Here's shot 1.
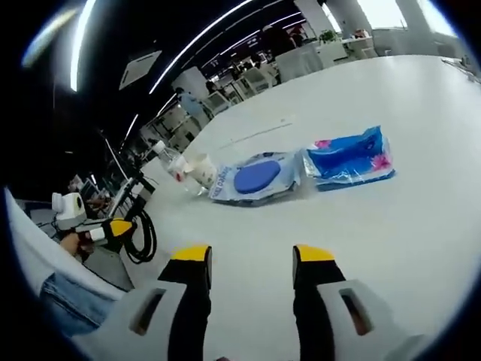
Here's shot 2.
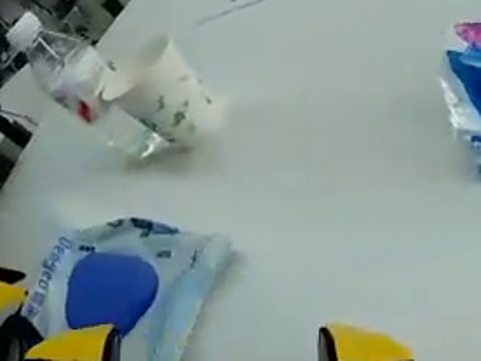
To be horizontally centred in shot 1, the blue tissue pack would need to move left.
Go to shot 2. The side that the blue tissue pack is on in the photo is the left.
